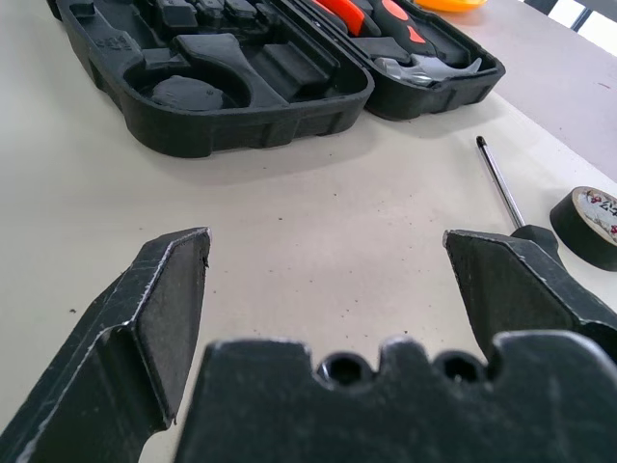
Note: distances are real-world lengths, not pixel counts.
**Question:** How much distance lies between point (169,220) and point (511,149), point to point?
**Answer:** 250 mm

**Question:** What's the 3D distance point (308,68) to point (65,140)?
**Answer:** 142 mm

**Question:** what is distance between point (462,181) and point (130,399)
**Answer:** 221 mm

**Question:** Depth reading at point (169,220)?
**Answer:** 153 mm

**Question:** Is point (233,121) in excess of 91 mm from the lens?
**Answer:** Yep

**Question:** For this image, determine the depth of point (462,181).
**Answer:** 234 mm

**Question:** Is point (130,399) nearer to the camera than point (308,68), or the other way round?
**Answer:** Point (130,399)

